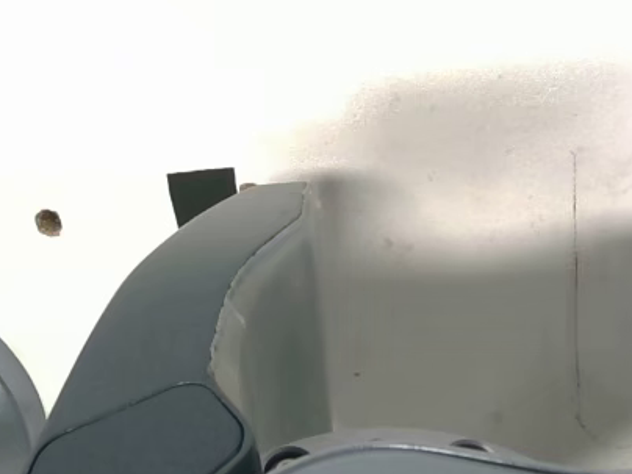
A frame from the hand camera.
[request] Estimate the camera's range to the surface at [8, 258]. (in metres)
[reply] It's 0.192 metres away.
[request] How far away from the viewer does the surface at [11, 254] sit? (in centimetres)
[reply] Around 19.2 centimetres.
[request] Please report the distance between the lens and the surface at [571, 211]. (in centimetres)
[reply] It's 16.7 centimetres away.
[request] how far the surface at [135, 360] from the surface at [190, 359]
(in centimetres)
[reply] Roughly 0.7 centimetres in a straight line.
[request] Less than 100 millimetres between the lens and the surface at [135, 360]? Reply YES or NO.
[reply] YES.
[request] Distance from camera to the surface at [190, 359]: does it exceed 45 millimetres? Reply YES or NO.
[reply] YES.
